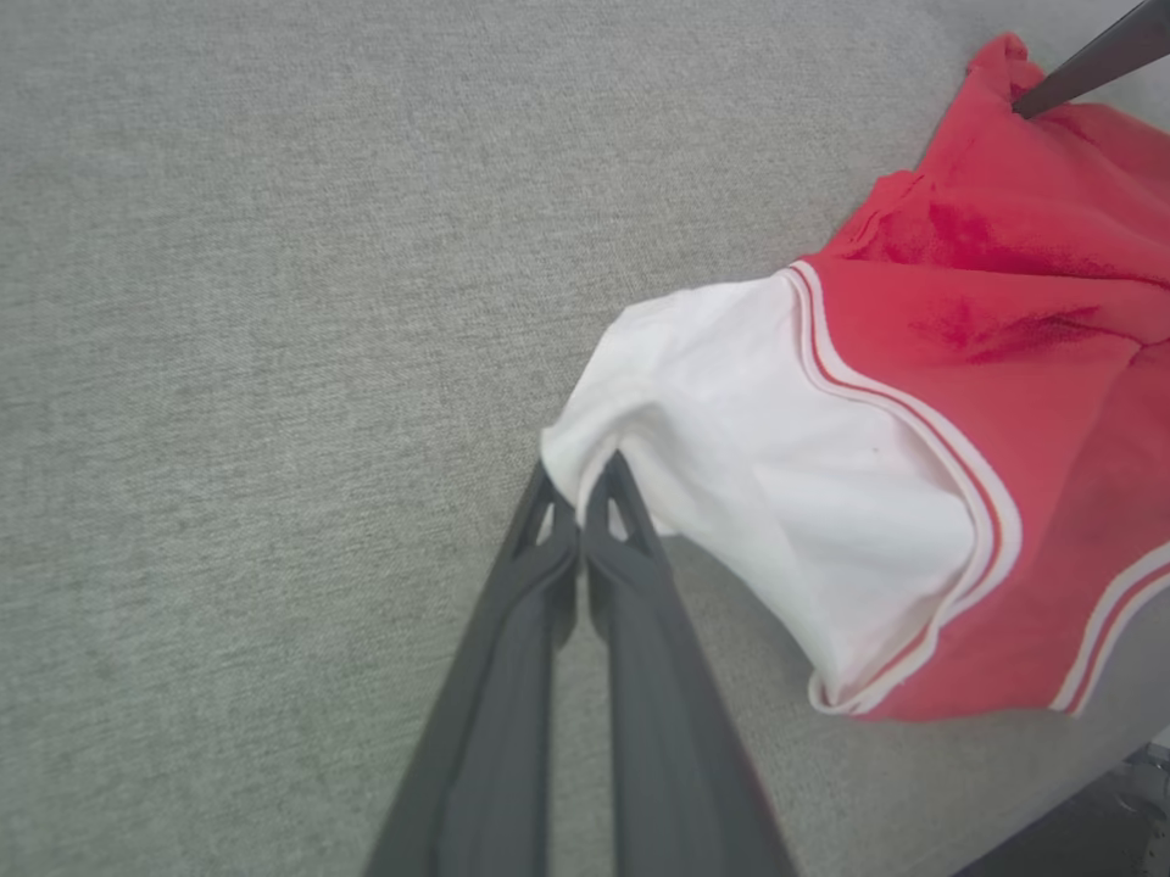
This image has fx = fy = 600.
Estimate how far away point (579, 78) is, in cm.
23.0
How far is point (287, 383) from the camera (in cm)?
16.0
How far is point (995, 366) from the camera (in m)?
0.200
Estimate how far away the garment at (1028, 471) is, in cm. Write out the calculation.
Actual span ≈ 16.6 cm
Edge pixels: (844, 224), (1134, 613)
Span in pixels = sqrt((1134 - 844)^2 + (613 - 224)^2) = 485 px
Distance from the camera = focal length * actual span / span in pixels = 600 * 16.6 / 485 = 20.5 cm
